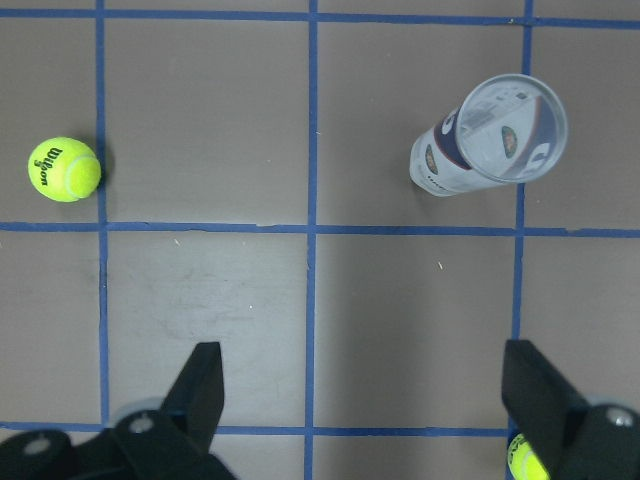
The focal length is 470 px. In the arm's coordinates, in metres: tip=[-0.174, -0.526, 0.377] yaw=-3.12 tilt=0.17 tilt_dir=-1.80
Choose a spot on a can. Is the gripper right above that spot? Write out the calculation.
Can: at (505, 137)
Going straight down, the gripper lands at: (332, 260)
Error right in the image ≈ 0.134 m
Error up in the image ≈ 0.110 m
Image right, in the arm's axes = (cos(yaw), sin(yaw)) = (cos(-3.12), sin(-3.12)) = (-1.000, -0.022)
Image up, in the arm's axes = (-sin(yaw), cos(yaw)) = (0.022, -1.000)
Move = error right * image right + error up * image up = 0.134 * (-1.000, -0.022) + 0.110 * (0.022, -1.000) = (-0.132, -0.113) m
Target = tip + move = (-0.174, -0.526) + (-0.132, -0.113) = (-0.306, -0.639) m
Length of the move = sqrt((-0.132)^2 + (-0.113)^2) = 0.174 m
Lined up (within 0.02 m)? 0.174 >= 0.02, so no
